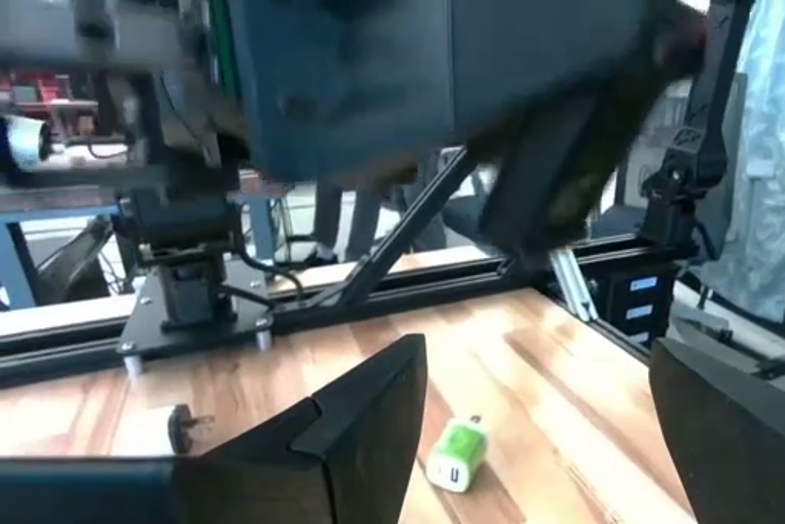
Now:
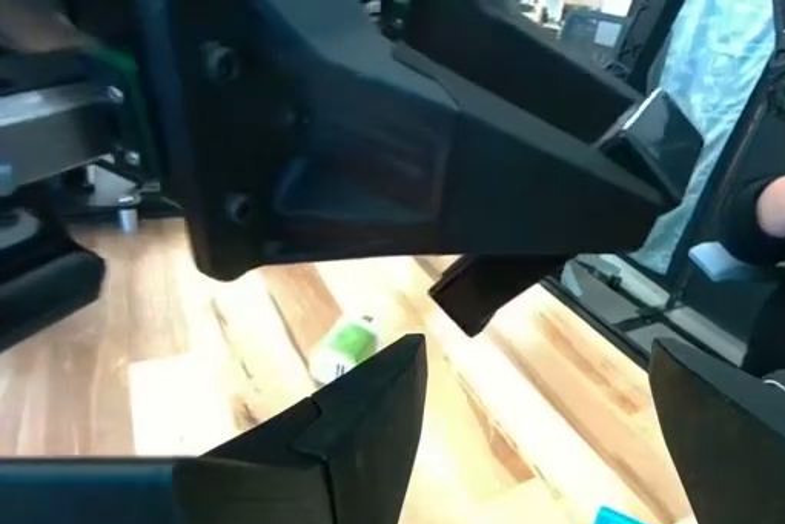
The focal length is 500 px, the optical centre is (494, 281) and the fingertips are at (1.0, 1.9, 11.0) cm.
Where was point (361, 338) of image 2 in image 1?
[472, 441]
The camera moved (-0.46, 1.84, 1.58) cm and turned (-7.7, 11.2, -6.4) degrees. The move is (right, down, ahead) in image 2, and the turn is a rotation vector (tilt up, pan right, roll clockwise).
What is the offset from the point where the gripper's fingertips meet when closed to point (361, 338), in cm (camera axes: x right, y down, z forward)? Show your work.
Match in image 1: (472, 441)
Lens distortion: small
Corrected for the turn = (472, 441) rotated by (7.7, -11.2, 6.4) degrees = (360, 364)
Parallax in y = 364 - 338 = 26 px
Pixels from centre = 364 - 281 = 83 px
Depth = (focal length * move down - pixels from centre * move ahead) / parallax = (500 * 1.84 - 83 * 1.58) / 26 = (920 - 131.14) / 26 = 788.86 / 26 = 30.3 cm
Right of the camera = (x - centre x) * depth / focal length = (361 - 494) * 30.3 / 500 = -8.1 cm
Down from the camera = (y - centre y) * depth / focal length = (338 - 281) * 30.3 / 500 = 3.5 cm
Offset = (right, down, depth) - fingertips = (-8.1, 3.5, 30.3) - (1.0, 1.9, 11.0) = (-9.1, 1.6, 19.3) cm
Between the fingers? no
